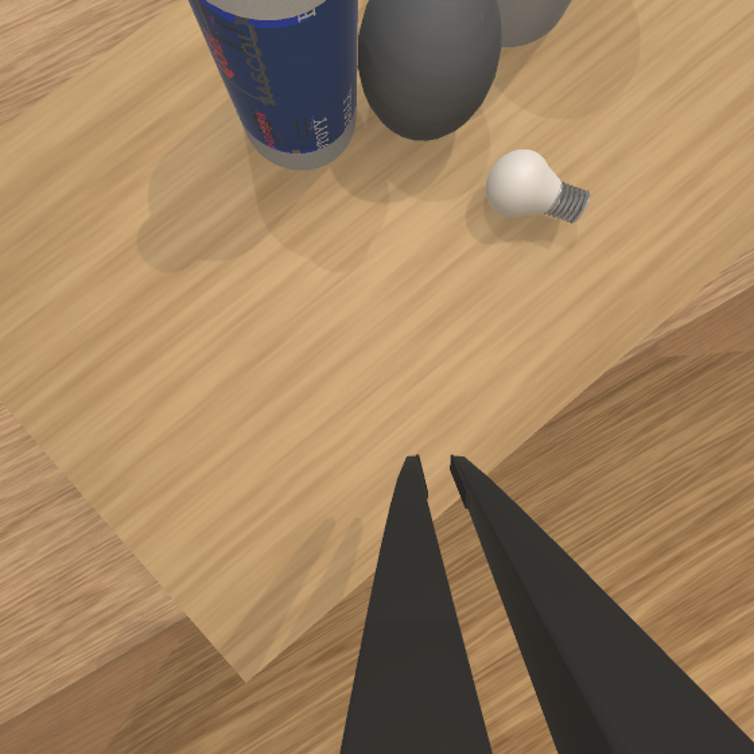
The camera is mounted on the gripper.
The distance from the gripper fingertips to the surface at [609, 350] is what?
151 millimeters

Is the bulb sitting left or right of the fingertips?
Right

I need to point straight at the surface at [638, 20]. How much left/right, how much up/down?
135 millimeters right, 215 millimeters up

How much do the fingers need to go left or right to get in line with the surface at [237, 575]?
96 millimeters left

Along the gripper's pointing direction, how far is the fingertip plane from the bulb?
80 millimeters

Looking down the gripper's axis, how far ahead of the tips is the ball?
58 millimeters

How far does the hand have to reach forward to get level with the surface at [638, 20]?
142 millimeters

